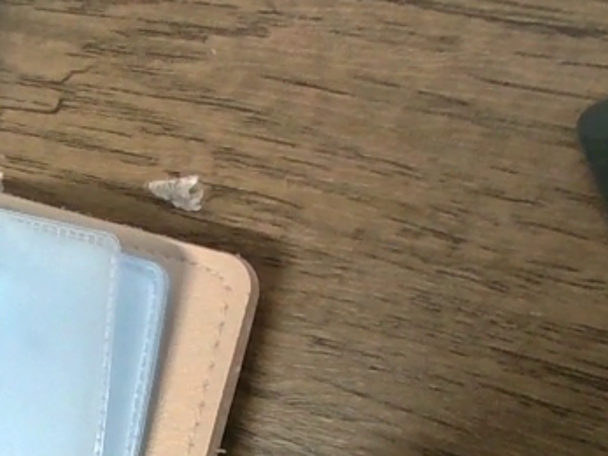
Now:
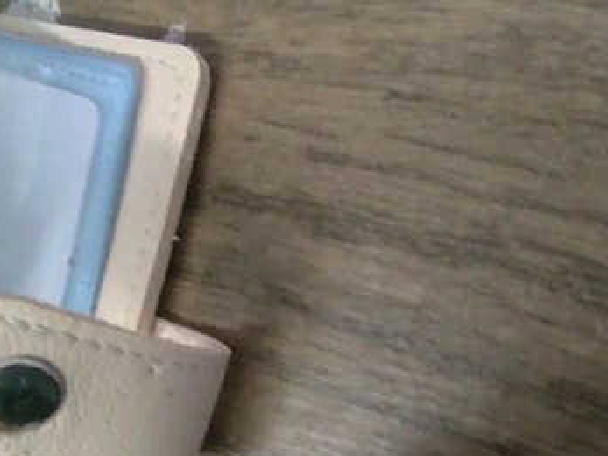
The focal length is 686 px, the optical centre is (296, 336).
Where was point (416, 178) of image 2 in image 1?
[340, 419]
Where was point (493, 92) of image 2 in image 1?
[406, 350]
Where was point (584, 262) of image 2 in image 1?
out of view
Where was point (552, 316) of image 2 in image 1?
out of view
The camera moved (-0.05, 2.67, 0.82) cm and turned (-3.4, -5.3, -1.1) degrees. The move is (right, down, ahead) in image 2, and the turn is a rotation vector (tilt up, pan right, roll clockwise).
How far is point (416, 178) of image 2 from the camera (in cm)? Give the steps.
Match in image 1: (340, 419)
Lens distortion: small
With the camera's turn undone = (340, 419) rotated by (3.4, 5.3, 1.1) degrees = (403, 380)
Parallax in y = 380 − 178 = 202 px
Pixels from centre = 380 − 336 = 44 px
Depth = (focal length × move down − pixels from centre × move ahead) / parallax = (686 × 2.67 − 44 × 0.82) / 202 = (1831.62 − 36.08) / 202 = 1795.54 / 202 = 8.9 cm
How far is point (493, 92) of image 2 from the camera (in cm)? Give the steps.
Match in image 1: (406, 350)
Lens distortion: small
With the camera's turn undone = (406, 350) rotated by (3.4, 5.3, 1.1) degrees = (472, 312)
Parallax in y = 312 − 92 = 220 px
Pixels from centre = 312 − 336 = -24 px
Depth = (focal length × move down − pixels from centre × move ahead) / parallax = (686 × 2.67 − (-24) × 0.82) / 220 = (1831.62 − (-19.68)) / 220 = 1851.3 / 220 = 8.4 cm
